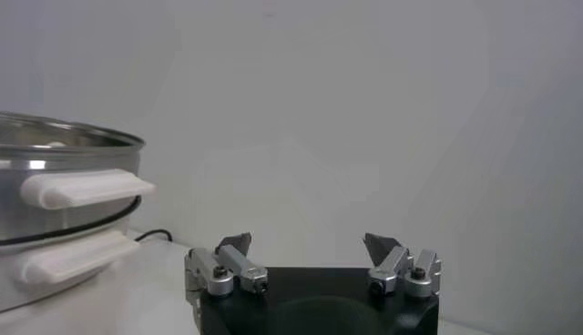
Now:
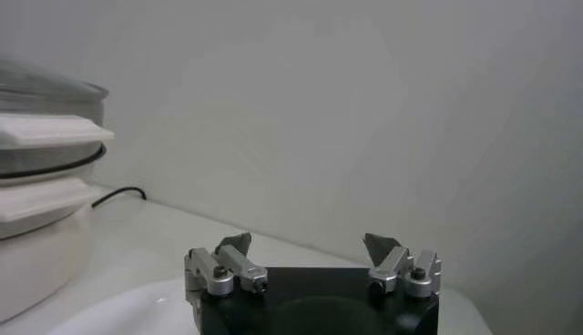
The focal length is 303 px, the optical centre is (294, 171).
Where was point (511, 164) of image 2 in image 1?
[555, 198]
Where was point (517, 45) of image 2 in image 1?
[550, 77]
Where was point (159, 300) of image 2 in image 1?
out of view
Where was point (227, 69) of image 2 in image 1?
[253, 111]
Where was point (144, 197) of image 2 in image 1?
[170, 239]
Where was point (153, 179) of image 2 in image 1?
[180, 221]
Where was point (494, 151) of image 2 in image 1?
[534, 185]
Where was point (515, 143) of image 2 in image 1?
[557, 176]
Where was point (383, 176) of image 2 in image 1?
[416, 213]
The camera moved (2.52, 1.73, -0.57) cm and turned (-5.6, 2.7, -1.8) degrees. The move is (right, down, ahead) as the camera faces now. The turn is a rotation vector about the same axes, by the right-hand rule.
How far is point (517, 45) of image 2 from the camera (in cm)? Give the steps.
In image 1: (550, 77)
Lens distortion: small
Corrected for the turn = (550, 77) rotated by (5.6, -2.7, 1.8) degrees = (538, 56)
Parallax in x = 538 - 517 = 21 px
Pixels from centre = 538 - 294 = 244 px
Depth = (focal length × move right - pixels from centre × move ahead) / parallax = (303 × 2.52 - 244 × (-0.57)) / 21 = (763.56 - (-139.08)) / 21 = 902.64 / 21 = 43.0 cm
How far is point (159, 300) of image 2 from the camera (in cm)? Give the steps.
In image 1: out of view, so can't triangulate
Depth by eye ≈ 32.0 cm
